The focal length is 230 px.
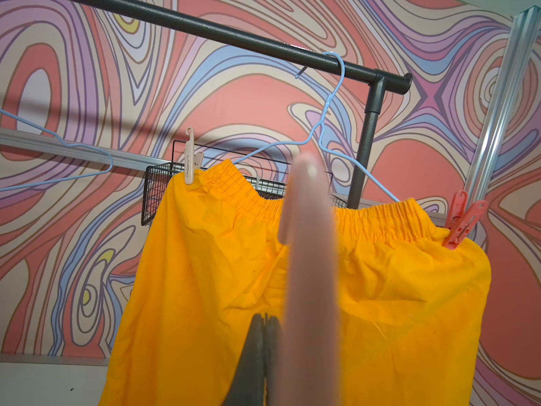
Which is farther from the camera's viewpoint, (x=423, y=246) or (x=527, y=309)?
(x=527, y=309)

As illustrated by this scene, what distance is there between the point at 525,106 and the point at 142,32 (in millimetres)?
907

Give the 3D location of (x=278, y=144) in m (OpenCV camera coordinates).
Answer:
(0.018, -0.133, 0.555)

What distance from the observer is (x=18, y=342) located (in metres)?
0.507

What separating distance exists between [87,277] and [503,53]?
3.792 ft

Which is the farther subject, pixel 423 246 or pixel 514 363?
pixel 514 363

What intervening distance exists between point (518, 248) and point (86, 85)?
101.5 centimetres

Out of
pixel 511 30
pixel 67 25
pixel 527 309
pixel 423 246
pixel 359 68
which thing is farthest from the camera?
pixel 511 30

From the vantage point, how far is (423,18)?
571 millimetres

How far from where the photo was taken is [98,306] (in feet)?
1.742

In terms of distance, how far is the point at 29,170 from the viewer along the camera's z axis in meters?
0.461

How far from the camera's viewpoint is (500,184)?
1.955 ft

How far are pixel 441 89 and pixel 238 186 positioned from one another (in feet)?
2.056

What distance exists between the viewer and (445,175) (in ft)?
2.089

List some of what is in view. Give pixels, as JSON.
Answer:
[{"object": "beige clothespin", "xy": [189, 165]}, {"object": "pink hanger", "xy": [308, 264]}, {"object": "red clothespin", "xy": [460, 221]}, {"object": "blue hanger", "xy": [323, 134]}]

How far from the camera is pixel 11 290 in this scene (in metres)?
0.490

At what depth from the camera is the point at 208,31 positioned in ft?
0.790

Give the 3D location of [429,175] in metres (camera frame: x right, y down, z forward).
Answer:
(0.429, -0.070, 0.632)
